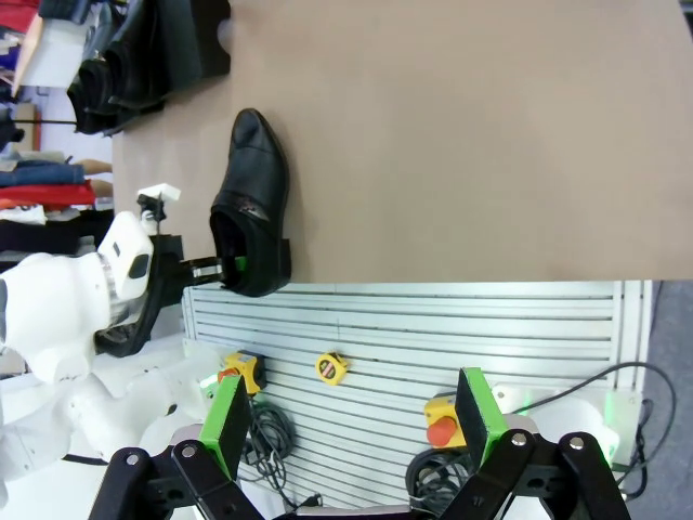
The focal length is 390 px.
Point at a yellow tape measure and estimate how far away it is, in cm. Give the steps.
Position in the image: (330, 369)
Opposite edges: (316, 360), (345, 374)
Span in the image = sqrt((345 - 316)^2 + (374 - 360)^2) = 32 px
Actual span ≈ 6.2 cm
Distance = focal length * actual span / span in the image = 390 * 6.2 / 32 = 75.6 cm
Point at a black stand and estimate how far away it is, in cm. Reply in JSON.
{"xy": [200, 33], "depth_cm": 55.2}
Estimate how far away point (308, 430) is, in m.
0.825
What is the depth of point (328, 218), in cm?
54.5
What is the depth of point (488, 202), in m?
0.421
